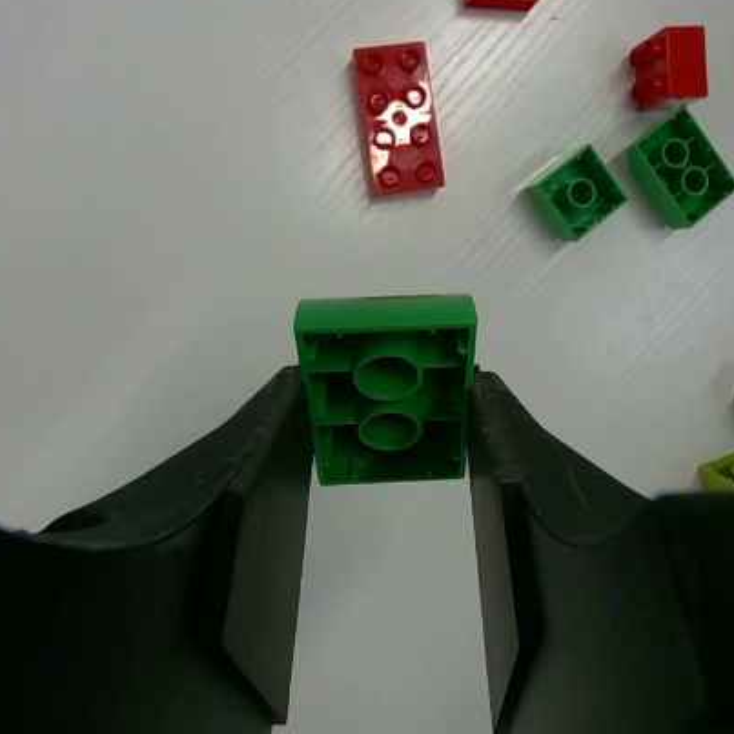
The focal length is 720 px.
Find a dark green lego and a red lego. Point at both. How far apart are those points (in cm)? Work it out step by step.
Dark green lego: at (581, 192), depth ≈ 32.7 cm
Red lego: at (394, 86), depth ≈ 30.7 cm
Difference in the image plane ≈ 9.5 cm
Depth difference = 32.7 − 30.7 = 2.0 cm
Straight-line distance = √(difference in the image plane² + depth difference²) = √(9.5² + 2.0²) = 9.7 cm
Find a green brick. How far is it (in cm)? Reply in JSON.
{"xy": [387, 361], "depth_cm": 13.9}
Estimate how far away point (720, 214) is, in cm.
35.3
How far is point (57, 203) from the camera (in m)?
0.306
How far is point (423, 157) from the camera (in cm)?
31.1
